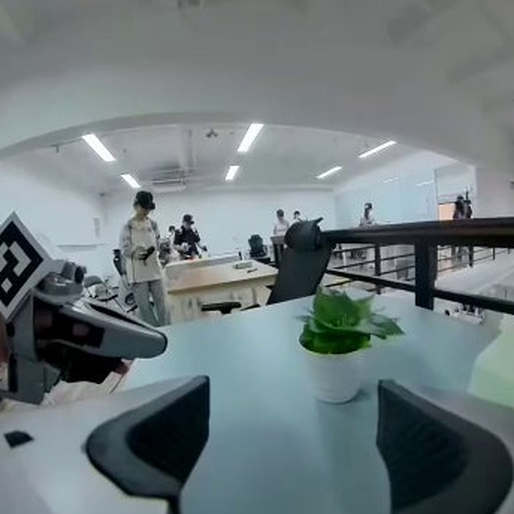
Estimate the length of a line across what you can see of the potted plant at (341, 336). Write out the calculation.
Actual size ≈ 15.6 cm
Edges: (310, 378), (372, 296)
Apparent size = sqrt((372 - 310)^2 + (378 - 296)^2) = 103 px
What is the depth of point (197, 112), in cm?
162.0
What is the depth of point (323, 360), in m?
0.289
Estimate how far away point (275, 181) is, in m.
6.109
